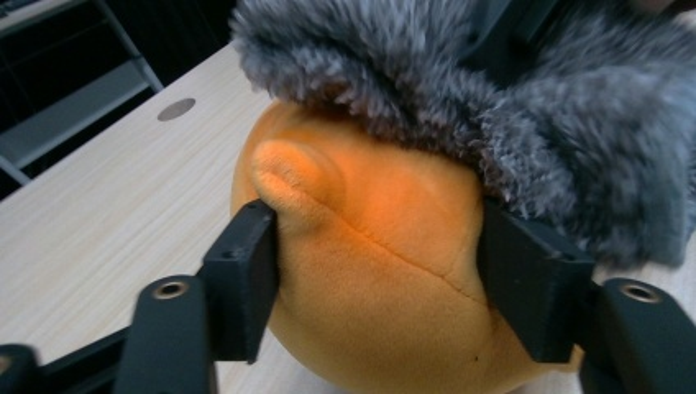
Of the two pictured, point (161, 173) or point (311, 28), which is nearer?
point (311, 28)

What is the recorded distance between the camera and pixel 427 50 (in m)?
0.083

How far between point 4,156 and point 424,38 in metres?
2.133

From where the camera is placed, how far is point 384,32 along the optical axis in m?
0.080

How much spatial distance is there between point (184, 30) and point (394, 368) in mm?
1879

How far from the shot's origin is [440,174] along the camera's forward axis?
9.6cm

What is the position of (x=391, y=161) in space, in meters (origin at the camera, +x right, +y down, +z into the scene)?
(0.012, -0.010, 0.097)

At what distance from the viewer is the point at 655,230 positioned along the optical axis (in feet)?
0.265

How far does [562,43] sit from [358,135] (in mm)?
55

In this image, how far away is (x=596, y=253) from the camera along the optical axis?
90 millimetres

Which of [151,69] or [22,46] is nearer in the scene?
[22,46]

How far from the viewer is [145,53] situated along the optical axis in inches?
71.29

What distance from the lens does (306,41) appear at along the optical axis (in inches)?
3.17

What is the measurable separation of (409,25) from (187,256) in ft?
0.723

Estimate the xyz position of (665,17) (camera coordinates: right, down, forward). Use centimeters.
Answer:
(7.1, -4.0, 7.9)

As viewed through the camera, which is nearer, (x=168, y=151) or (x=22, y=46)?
(x=168, y=151)

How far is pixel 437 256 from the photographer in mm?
81

